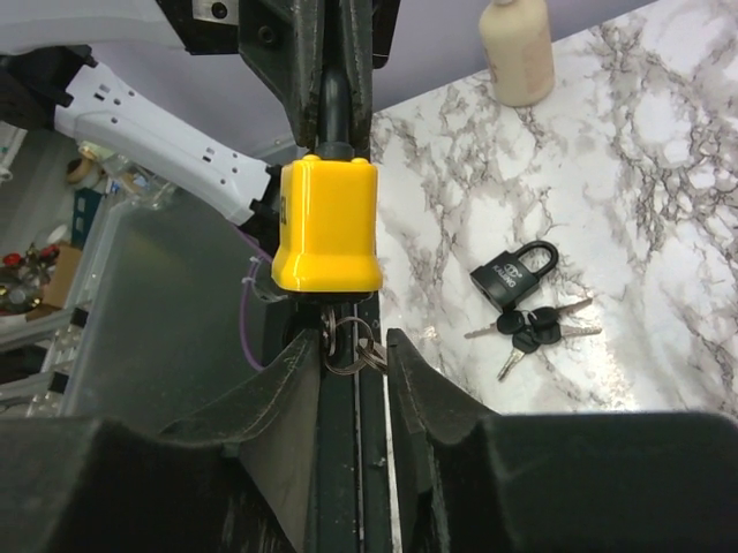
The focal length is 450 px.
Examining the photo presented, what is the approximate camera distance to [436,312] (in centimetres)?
50.7

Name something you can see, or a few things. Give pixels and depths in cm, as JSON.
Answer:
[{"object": "yellow padlock", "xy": [326, 226], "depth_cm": 11.6}]

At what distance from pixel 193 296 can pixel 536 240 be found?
500 mm

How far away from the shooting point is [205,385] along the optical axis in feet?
1.960

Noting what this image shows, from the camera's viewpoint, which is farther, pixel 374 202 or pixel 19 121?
pixel 19 121

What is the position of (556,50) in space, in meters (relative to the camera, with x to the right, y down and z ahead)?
(0.255, -0.317, 0.621)

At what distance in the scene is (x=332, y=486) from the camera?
1.520ft

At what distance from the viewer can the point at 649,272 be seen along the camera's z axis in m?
0.431

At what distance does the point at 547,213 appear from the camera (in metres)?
0.508

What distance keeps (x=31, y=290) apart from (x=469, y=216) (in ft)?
6.311

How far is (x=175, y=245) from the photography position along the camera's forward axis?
30.41 inches

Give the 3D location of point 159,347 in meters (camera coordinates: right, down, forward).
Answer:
(-0.315, 0.102, 0.669)

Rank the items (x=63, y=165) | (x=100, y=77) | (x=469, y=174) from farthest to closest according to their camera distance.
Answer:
(x=63, y=165) > (x=469, y=174) > (x=100, y=77)

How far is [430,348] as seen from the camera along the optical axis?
19.30 inches

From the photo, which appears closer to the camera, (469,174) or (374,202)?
(374,202)

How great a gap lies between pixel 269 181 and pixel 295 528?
0.439 meters

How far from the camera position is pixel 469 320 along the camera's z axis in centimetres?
48.6

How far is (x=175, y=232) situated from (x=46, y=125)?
400mm
